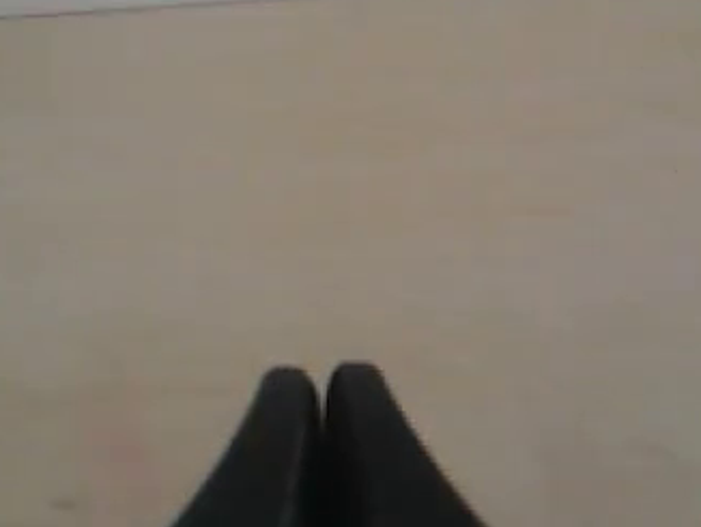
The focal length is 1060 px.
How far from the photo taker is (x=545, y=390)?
54.2 centimetres

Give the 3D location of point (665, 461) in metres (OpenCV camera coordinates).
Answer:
(0.150, 0.093, 0.525)

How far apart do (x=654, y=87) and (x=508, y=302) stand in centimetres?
17.1

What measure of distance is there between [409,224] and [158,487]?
189 mm

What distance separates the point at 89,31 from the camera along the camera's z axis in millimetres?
644

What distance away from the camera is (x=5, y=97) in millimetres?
621

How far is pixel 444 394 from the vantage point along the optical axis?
54.1 cm

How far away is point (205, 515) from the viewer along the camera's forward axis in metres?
0.09

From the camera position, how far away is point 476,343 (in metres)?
0.55

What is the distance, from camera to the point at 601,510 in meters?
0.51

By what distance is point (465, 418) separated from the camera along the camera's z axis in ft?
1.76

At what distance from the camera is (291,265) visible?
22.59 inches

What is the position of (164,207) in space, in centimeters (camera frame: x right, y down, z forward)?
(-10.4, -3.1, 58.9)

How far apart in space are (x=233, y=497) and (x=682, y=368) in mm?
491

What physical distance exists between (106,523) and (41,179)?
0.20 m

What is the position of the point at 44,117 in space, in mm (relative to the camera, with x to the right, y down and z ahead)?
(-180, -86, 615)

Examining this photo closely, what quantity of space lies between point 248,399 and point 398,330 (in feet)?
0.28

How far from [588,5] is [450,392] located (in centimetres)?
27.1
